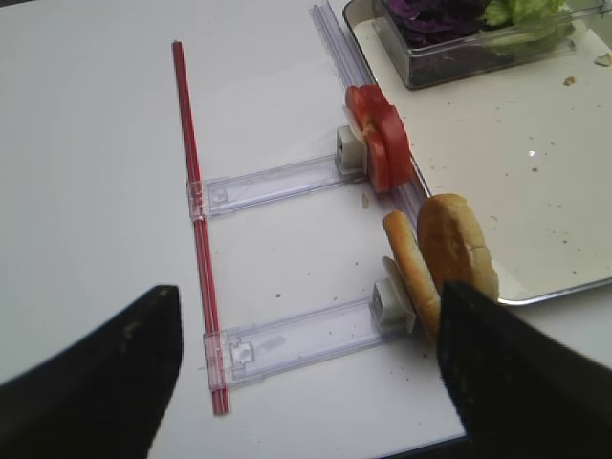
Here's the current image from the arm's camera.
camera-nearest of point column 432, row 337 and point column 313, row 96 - point column 432, row 337
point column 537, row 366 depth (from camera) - 7.7 centimetres
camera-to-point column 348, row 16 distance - 50.5 centimetres
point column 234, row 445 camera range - 30.0 centimetres
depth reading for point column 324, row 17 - 53.2 centimetres
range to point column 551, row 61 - 46.3 centimetres
